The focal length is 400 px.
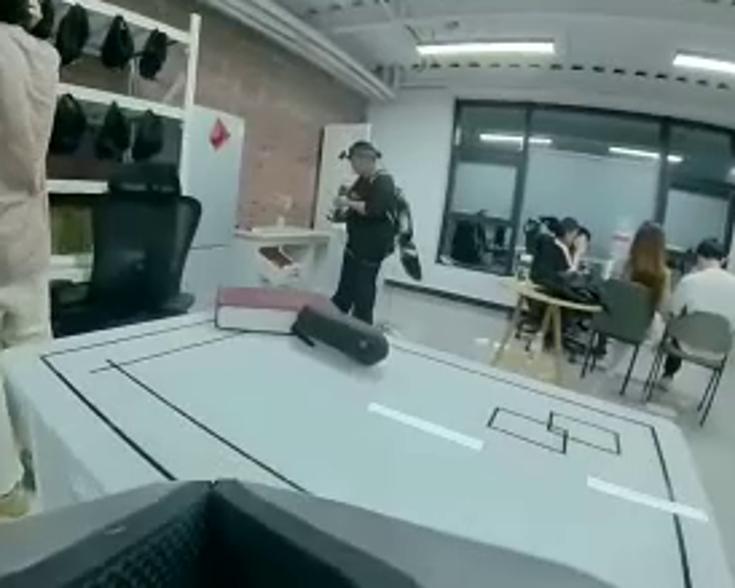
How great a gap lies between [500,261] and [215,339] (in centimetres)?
503.3

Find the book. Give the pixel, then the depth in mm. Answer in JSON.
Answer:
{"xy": [264, 312], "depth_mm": 670}

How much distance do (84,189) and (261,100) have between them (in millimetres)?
2356

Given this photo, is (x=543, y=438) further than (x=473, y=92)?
No

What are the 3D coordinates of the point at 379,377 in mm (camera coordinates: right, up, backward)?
(20, -121, -603)

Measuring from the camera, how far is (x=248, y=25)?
3.012 metres

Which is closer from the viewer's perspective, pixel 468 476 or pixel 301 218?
pixel 468 476

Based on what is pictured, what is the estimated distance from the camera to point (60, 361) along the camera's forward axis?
414 millimetres

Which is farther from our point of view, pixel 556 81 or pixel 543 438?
pixel 556 81

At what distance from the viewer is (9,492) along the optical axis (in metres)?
0.764

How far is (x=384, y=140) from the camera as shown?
5.445 metres

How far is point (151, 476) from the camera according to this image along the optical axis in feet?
0.946

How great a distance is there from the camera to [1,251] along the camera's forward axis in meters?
0.665

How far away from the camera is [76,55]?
1208mm

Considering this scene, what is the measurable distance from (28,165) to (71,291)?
909mm

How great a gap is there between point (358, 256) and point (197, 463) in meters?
2.991

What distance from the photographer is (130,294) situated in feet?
5.052

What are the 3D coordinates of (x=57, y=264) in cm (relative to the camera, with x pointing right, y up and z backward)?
(-138.2, 13.1, -146.2)
